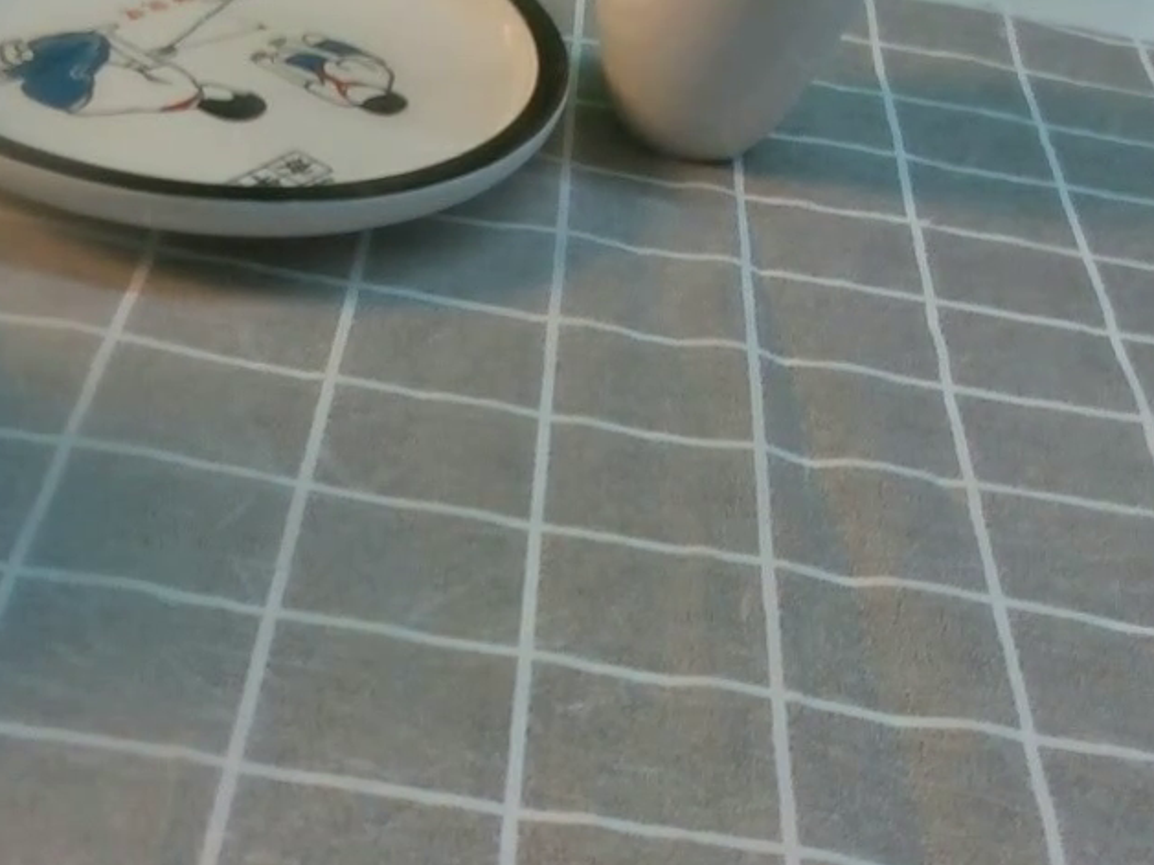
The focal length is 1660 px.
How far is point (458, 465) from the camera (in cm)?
35.7
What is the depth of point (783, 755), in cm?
31.0
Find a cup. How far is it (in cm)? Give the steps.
Pixel: (715, 30)
Edge pixels: (603, 61), (827, 61)
Size in the image = 827 - 603 = 224 px
True size ≈ 6.0 cm
Distance from the camera = focal length * true size / size in the image = 1660 * 6.0 / 224 = 44.5 cm
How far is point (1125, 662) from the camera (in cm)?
34.5
